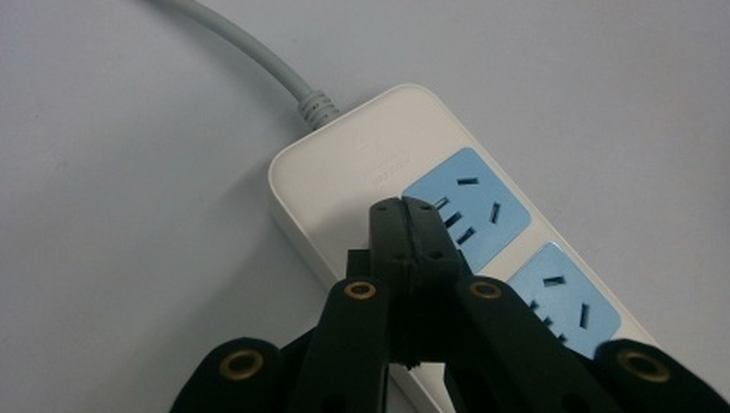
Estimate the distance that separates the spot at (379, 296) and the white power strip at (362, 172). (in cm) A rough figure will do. 6 cm
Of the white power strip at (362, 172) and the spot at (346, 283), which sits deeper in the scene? the white power strip at (362, 172)
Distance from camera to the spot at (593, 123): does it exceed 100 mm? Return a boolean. true
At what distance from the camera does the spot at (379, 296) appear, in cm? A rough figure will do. 7 cm
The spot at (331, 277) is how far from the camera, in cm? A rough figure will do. 11 cm
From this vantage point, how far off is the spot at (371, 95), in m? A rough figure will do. 0.17 m
